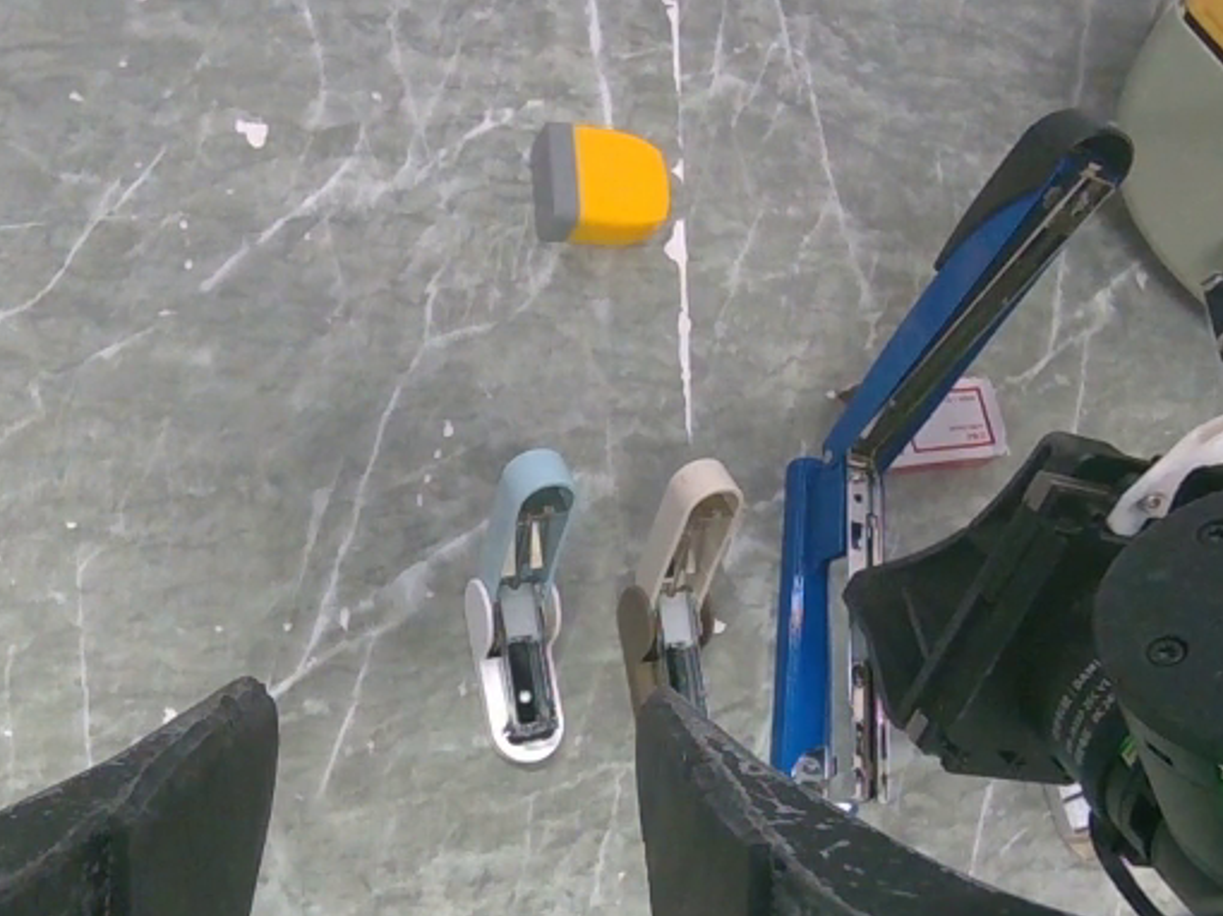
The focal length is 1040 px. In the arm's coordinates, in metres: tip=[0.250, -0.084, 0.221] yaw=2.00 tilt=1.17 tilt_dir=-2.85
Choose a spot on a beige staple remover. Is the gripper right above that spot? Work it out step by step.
Beige staple remover: at (684, 571)
Going straight down, the gripper lands at: (281, 782)
Error right in the picture ≈ 0.132 m
Error up in the picture ≈ 0.076 m
Picture right, in the arm's axes = (cos(yaw), sin(yaw)) = (cos(2.00), sin(2.00)) = (-0.416, 0.909)
Picture up, in the arm's axes = (-sin(yaw), cos(yaw)) = (-0.909, -0.416)
Move = error right × picture right + error up × picture up = 0.132 × (-0.416, 0.909) + 0.076 × (-0.909, -0.416) = (-0.124, 0.088) m
Goal = tip + move = (0.250, -0.084) + (-0.124, 0.088) = (0.126, 0.004) m
Length of the move = √((-0.124)² + 0.088²) = 0.152 m
Lined up (within 0.02 m)? 0.152 ≥ 0.02, so no
